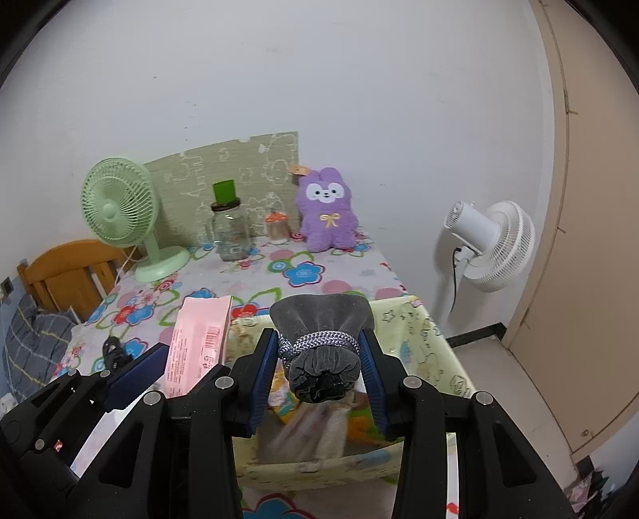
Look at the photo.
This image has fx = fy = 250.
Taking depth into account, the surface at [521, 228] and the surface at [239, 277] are 703 millimetres apart.
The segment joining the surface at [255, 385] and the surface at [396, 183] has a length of 701 millimetres.
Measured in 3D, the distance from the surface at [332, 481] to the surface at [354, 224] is 524 millimetres.
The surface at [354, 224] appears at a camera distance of 575 millimetres.
